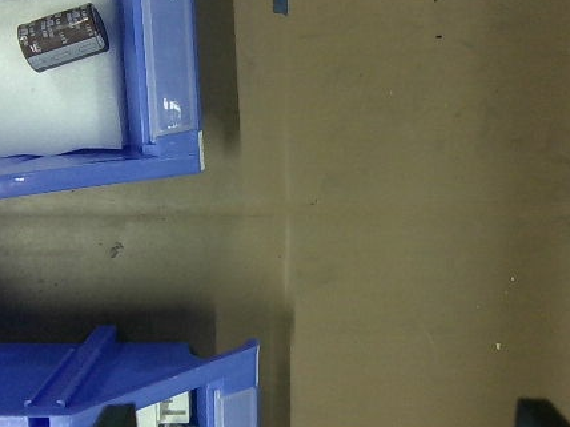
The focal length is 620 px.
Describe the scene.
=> The camera looks down at a mostly bare brown surface. Two blue plastic bins sit on the left, partly out of view, each with something inside. Dark tips, probably the gripper's, show at the bottom edge.
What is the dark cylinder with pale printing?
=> It looks like an electronic component, probably a capacitor.
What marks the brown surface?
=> It has a few small dark specks, some pale flecks and a faint vertical line.
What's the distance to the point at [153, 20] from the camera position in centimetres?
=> about 32.4 centimeters
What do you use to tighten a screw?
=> A screwdriver
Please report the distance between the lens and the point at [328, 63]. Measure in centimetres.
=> about 40.4 centimeters
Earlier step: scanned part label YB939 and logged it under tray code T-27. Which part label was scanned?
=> The scanned part label was YB939.
